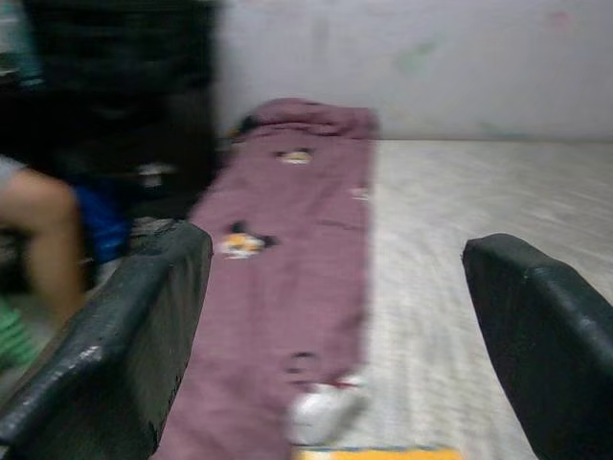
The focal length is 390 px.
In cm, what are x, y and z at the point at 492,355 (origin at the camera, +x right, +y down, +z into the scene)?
(4.2, 3.0, 8.9)

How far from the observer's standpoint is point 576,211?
92.6 centimetres

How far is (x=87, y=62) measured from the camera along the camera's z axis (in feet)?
3.241

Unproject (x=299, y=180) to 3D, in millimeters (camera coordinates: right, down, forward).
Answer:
(-21, -121, 1050)

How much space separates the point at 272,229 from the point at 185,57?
1.742 feet

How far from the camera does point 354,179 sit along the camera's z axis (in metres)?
1.046

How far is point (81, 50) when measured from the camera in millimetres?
979

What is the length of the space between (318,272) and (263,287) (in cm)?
10.3

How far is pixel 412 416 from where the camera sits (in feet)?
1.614

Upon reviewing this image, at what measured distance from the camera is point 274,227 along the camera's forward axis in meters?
0.864

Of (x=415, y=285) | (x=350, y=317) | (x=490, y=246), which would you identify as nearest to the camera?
(x=490, y=246)

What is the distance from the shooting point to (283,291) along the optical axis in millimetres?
679

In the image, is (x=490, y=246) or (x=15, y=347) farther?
(x=15, y=347)

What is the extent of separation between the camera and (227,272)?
2.409 ft

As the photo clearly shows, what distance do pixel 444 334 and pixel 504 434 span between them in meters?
0.161

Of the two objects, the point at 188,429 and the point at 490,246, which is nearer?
the point at 490,246

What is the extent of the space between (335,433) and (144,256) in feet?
1.520

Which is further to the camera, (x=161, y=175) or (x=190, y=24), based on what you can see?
(x=161, y=175)

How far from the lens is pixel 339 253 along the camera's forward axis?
30.25 inches

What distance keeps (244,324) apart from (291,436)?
0.201m

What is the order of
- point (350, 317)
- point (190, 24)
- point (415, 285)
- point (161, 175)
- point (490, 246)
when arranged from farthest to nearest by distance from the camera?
point (161, 175) > point (190, 24) > point (415, 285) > point (350, 317) > point (490, 246)

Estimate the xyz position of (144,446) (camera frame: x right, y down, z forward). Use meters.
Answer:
(-0.028, 0.038, 0.067)

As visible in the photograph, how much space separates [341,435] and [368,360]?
0.400ft
